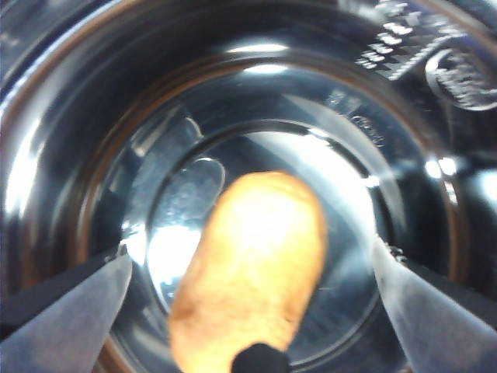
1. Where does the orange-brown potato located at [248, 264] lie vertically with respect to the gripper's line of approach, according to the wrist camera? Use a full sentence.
The TCP, moving up or down in the tool frame to center on the orange-brown potato located at [248, 264], needs to go 0.1 cm down.
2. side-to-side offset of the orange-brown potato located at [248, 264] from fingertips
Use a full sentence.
Laterally, the orange-brown potato located at [248, 264] lies away from the gripper tips by 0.2 cm to the left.
